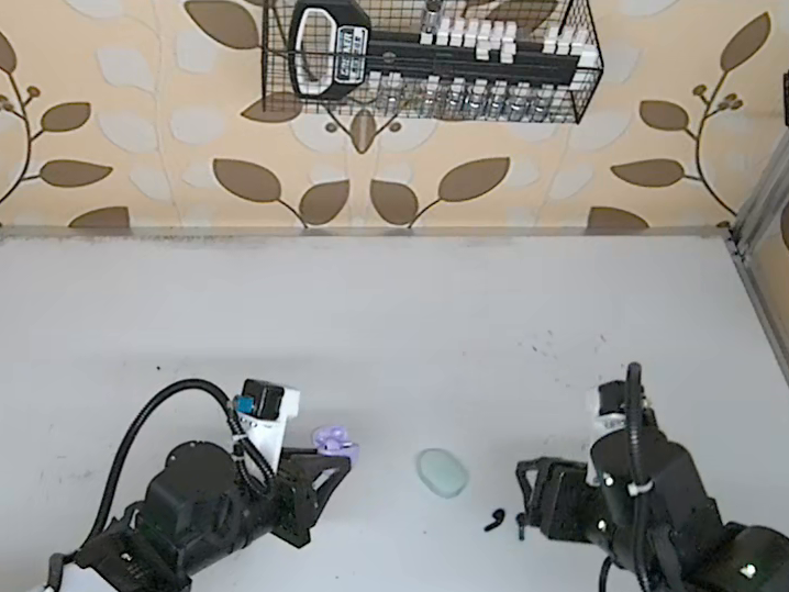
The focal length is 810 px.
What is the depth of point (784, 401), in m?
1.043
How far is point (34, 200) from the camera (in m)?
1.219
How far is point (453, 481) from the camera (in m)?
0.942
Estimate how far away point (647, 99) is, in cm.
108.2
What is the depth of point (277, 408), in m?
0.721
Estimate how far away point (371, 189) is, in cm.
120.3
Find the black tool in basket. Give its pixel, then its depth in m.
(335, 47), 0.847 m
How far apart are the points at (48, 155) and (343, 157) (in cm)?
42.1
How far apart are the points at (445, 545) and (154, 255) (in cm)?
60.3
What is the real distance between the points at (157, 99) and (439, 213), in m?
0.450
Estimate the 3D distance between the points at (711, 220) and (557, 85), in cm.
52.4
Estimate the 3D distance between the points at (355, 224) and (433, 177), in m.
0.144
